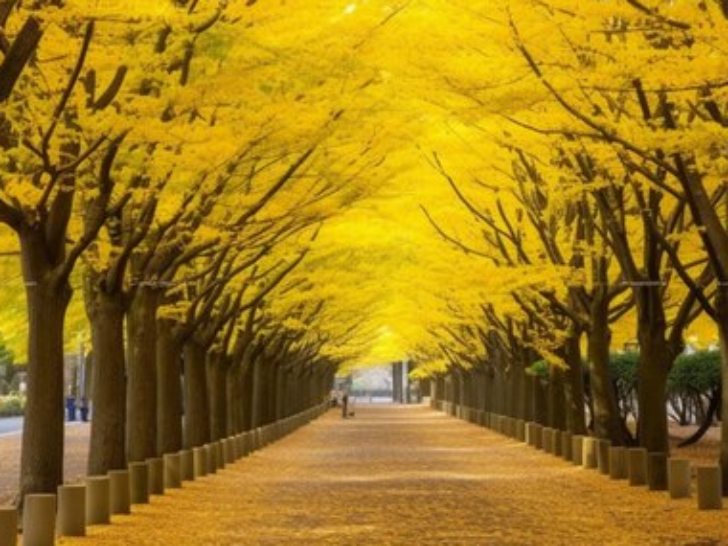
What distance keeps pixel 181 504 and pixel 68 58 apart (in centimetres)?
1076

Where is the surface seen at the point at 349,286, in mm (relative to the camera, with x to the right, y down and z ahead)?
(-468, 436, 51814)

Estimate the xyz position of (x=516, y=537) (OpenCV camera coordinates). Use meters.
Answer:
(1.79, 3.11, 18.78)

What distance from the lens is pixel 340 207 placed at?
2945cm

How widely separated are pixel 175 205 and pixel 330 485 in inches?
306

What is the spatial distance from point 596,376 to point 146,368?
10.8 m

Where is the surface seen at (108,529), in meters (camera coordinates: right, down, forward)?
(-3.31, 3.32, 20.54)

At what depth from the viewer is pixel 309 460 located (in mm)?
41241

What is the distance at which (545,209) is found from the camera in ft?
111

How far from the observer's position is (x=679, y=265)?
23.1 metres

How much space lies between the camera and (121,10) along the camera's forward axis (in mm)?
14059

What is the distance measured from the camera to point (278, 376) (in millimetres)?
69701

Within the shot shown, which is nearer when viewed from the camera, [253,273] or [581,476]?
[581,476]

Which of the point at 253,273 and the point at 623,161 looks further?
the point at 253,273

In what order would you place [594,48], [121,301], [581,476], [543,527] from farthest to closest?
[581,476] → [121,301] → [543,527] → [594,48]

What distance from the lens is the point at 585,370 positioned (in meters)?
49.5

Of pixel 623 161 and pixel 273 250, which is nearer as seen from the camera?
pixel 623 161

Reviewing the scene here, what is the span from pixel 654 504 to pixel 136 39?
11.3 metres

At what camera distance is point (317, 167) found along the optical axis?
2867 centimetres

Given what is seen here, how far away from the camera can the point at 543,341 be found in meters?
39.5

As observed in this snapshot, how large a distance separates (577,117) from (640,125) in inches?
41.5

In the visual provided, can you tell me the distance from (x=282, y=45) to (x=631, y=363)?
32.3 m

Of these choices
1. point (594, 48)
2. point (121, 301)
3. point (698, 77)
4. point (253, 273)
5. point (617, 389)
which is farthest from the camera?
point (617, 389)
